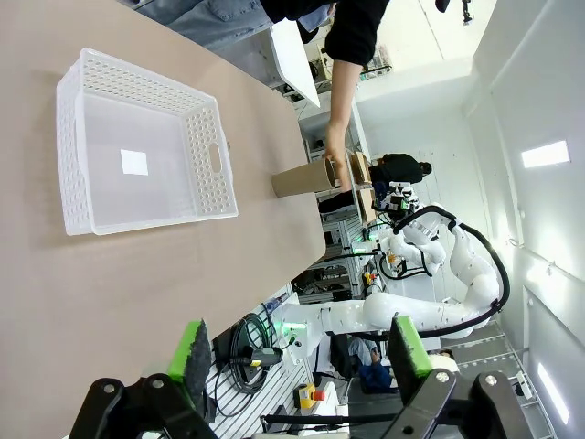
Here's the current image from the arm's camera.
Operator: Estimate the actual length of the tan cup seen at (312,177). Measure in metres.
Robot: 0.171 metres
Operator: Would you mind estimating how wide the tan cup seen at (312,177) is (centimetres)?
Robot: 7.2 centimetres
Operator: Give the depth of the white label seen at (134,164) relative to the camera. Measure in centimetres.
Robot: 43.3 centimetres
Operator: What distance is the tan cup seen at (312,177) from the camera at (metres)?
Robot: 0.841 metres
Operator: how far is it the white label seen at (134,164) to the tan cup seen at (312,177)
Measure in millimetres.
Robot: 494 millimetres
